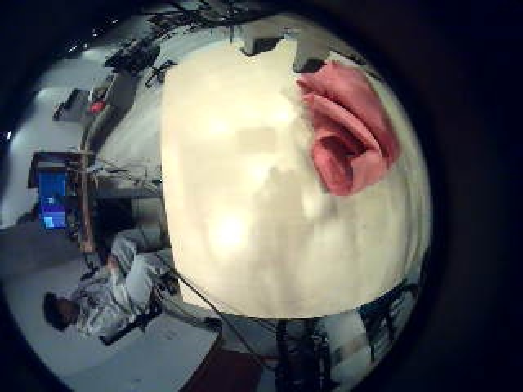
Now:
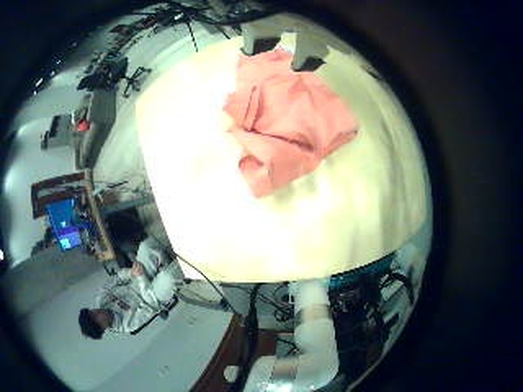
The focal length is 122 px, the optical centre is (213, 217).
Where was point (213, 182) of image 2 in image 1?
[269, 165]
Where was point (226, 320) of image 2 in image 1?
[209, 341]
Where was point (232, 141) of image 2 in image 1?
[303, 120]
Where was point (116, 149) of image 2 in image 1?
[125, 136]
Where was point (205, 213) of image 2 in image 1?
[244, 211]
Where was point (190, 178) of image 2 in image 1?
[230, 155]
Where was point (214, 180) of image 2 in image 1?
[272, 163]
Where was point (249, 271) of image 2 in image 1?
[287, 306]
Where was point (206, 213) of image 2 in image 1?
[247, 212]
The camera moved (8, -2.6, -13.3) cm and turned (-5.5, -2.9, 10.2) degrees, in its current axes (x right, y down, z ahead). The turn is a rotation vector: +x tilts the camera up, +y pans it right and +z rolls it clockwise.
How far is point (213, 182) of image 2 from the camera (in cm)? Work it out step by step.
In image 1: (269, 165)
Lens distortion: too large to triangulate
Depth by eye ≈ 29.3 cm
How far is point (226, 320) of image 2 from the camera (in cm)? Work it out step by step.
In image 1: (209, 341)
Lens distortion: too large to triangulate
Depth by eye ≈ 125.6 cm
